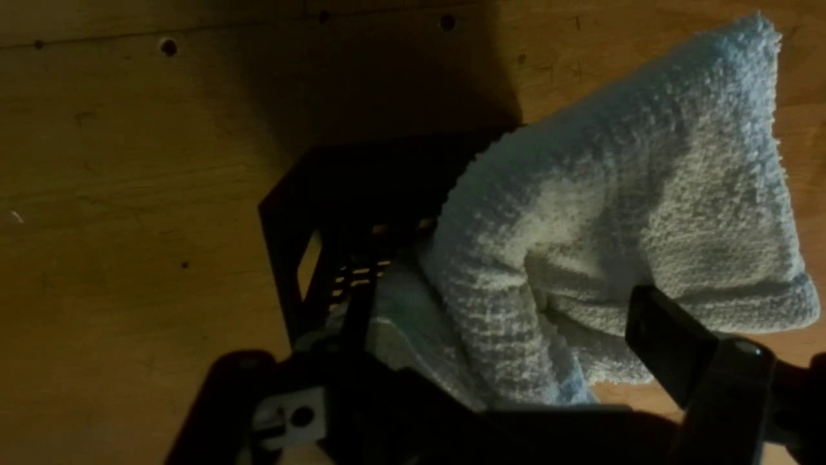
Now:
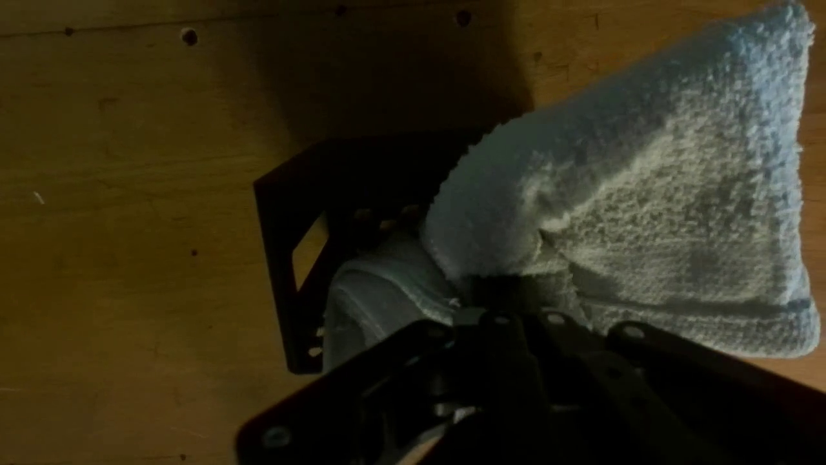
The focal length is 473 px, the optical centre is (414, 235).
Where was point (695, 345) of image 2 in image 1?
on the gripper
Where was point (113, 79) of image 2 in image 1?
[90, 92]
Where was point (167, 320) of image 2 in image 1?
[159, 333]
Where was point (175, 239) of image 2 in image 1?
[164, 253]
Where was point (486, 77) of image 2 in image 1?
[472, 80]
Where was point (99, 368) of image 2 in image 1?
[90, 385]
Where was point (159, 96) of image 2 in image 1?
[140, 109]
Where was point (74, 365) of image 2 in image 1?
[64, 384]
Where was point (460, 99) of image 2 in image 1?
[447, 103]
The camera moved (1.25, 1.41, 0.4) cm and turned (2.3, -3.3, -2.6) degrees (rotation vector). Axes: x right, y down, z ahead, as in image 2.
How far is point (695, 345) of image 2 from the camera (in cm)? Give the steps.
Match in image 1: it moves with the camera, so can't triangulate
Estimated depth: about 11.5 cm
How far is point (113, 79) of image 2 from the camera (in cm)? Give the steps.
Match in image 1: (90, 92)
Lens distortion: small
Corrected for the turn = (90, 92) rotated by (-2.3, 3.3, 2.6) degrees = (138, 104)
Shift in x = 138 - 113 = 25 px
Pixels from centre = 138 - 414 = -276 px
Depth = (focal length * move right - pixels from centre * move ahead) / shift = (473 * 1.25 - (-276) * 0.4) / 25 = (591.25 - (-110.4)) / 25 = 701.65 / 25 = 28.1 cm
